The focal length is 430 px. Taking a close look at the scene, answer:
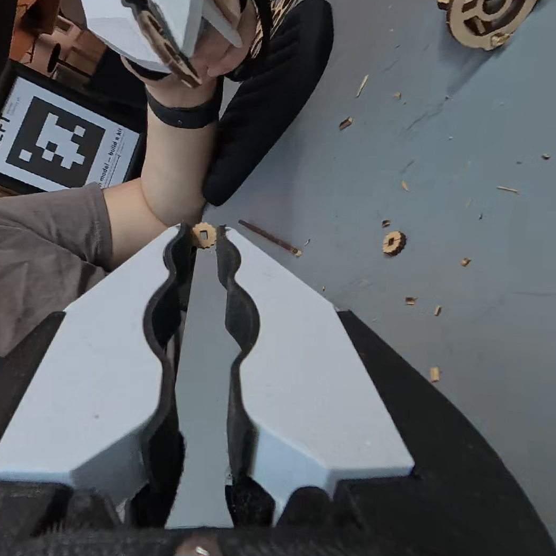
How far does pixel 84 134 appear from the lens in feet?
2.69

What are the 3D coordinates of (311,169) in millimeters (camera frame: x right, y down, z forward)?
(17, -67, 266)

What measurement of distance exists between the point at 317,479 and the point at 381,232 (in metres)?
0.14

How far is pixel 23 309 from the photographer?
360mm

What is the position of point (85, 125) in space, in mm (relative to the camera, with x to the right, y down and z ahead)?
(-404, -319, 822)

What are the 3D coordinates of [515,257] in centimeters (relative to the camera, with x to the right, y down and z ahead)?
(6.5, -0.6, 13.5)

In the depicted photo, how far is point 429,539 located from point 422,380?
0.095 ft

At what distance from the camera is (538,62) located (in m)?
0.15

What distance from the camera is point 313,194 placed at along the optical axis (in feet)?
0.83

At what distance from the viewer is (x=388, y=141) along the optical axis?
8.20 inches

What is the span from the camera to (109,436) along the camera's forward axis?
6.5 centimetres

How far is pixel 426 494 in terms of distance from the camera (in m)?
0.07

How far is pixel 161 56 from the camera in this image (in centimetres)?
14.0

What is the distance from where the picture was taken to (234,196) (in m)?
0.38
